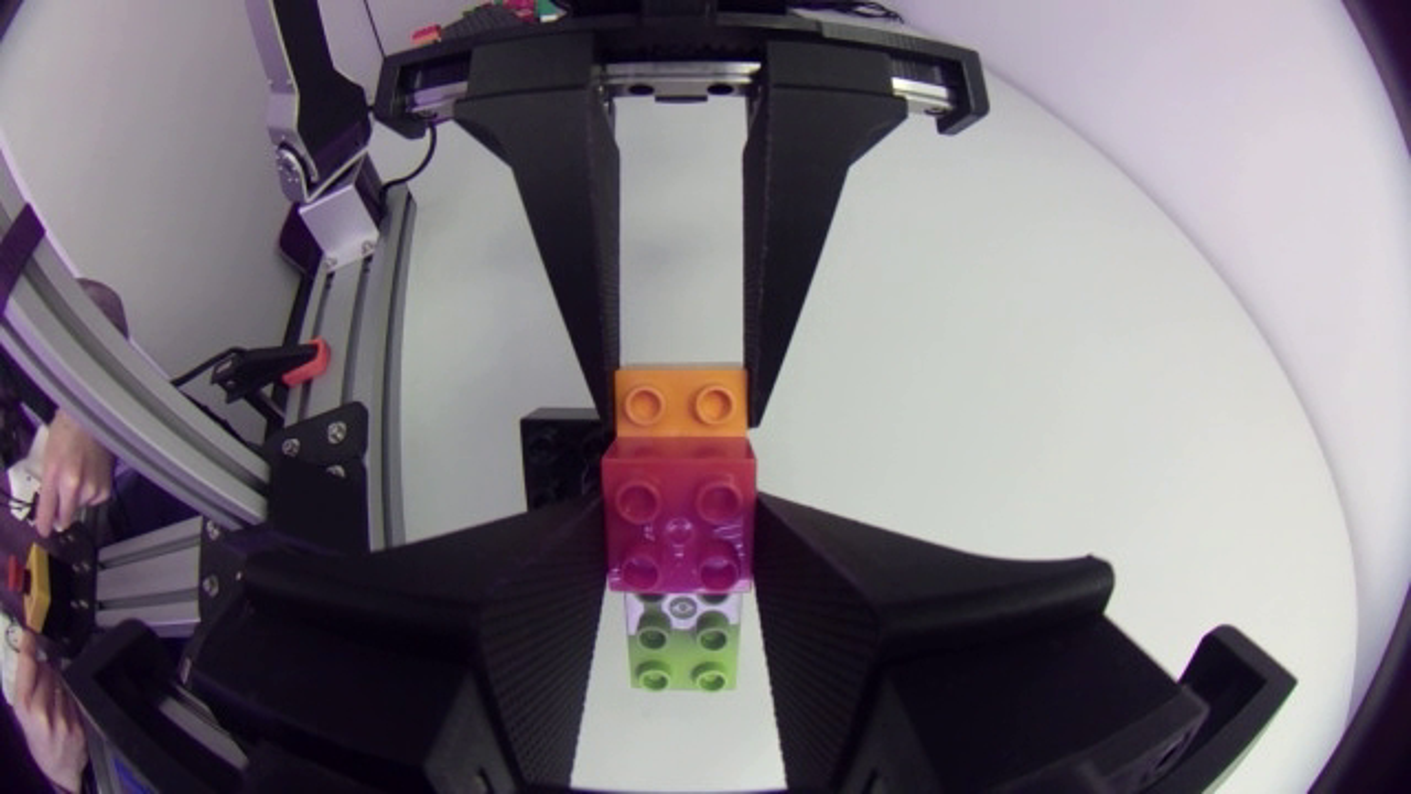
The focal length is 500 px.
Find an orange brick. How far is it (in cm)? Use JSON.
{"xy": [677, 400], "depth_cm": 11.3}
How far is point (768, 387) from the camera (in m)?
0.113
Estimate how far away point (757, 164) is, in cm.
10.4
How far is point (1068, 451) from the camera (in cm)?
25.4
